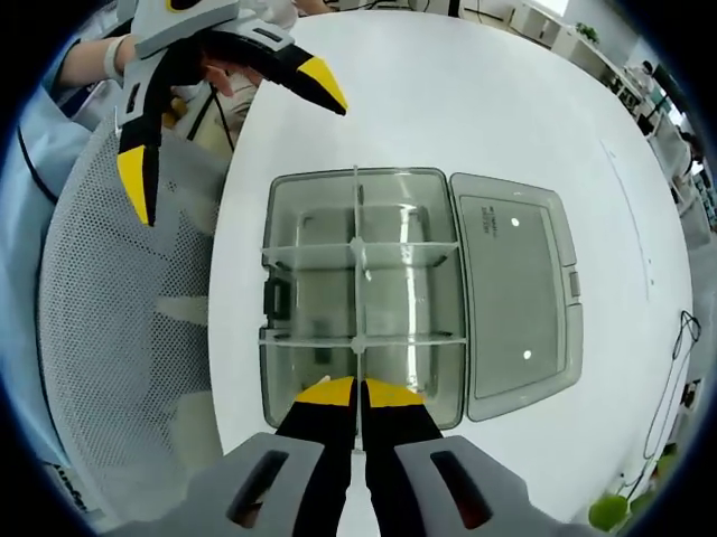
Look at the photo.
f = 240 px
### Of the open smoky plastic box at x=263, y=358 and pixel x=198, y=229, which sits deeper in the scene? Answer in a sentence.
Pixel x=198, y=229 is more distant.

### How much is the distance from the open smoky plastic box at x=263, y=358 to pixel x=373, y=153, in inches? Answer in a sentence.
It comes to 7 in.

### What is the distance between pixel x=235, y=332 and pixel x=277, y=161, measured point to point, in inches? Answer in a sentence.
The distance is about 6 in.

### Which one is farther, camera-wise: pixel x=342, y=81 or pixel x=235, y=332? Answer in a sentence.
It would be pixel x=342, y=81.

### Roughly how far is pixel x=344, y=317 from pixel x=198, y=229 in the actual scene, in inches? Answer in a sentence.
It's about 7 in.

### Given pixel x=373, y=153 and pixel x=344, y=317, return the one closer to the camera. Tell me briefly.
Pixel x=344, y=317, by the look of it.

### Is the gap between the camera and pixel x=497, y=412 smaller than 2 in? Answer yes or no.
No.

